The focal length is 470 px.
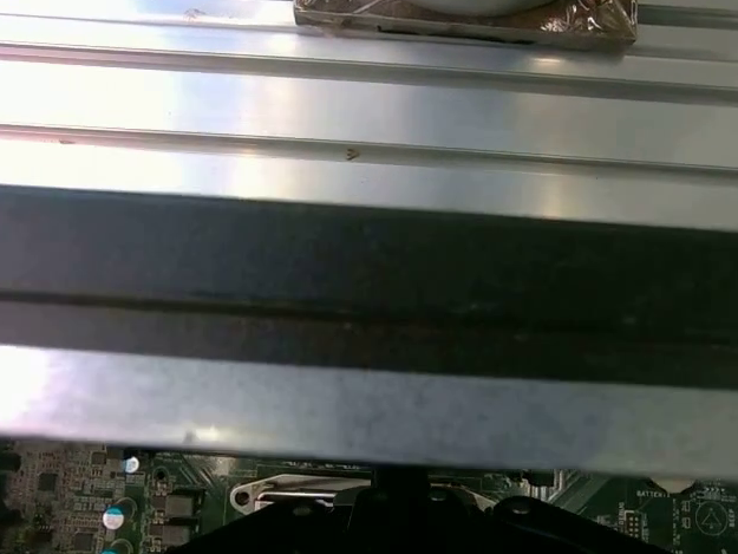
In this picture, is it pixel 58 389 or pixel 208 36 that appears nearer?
pixel 58 389

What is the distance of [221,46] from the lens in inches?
8.80

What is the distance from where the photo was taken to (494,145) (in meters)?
0.22

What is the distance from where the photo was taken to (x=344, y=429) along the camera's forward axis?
0.12 meters

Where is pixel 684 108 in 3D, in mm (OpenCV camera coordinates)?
(153, -82, 226)

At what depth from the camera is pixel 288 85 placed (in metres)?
0.22

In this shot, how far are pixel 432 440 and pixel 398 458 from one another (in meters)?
0.01

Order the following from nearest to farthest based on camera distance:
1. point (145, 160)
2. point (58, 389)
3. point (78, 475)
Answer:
1. point (58, 389)
2. point (78, 475)
3. point (145, 160)

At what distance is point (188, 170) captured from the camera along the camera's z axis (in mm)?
216

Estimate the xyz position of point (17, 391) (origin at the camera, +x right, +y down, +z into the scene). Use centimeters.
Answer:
(-9.1, 2.9, 11.9)

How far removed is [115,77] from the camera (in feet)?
0.72

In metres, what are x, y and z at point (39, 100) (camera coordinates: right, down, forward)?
(-0.154, -0.082, 0.218)

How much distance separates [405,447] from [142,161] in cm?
17.9

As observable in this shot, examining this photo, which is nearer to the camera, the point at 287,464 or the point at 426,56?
the point at 287,464

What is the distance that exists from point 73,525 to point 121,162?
153mm

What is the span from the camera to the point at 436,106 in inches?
8.83

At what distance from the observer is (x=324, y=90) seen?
224 millimetres

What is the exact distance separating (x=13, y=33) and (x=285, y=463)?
0.23 metres

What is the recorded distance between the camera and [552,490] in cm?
17.6

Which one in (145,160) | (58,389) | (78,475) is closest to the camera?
(58,389)

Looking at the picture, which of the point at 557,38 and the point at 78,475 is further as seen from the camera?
the point at 557,38

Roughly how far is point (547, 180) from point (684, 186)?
0.07 meters

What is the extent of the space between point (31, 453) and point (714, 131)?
330 millimetres
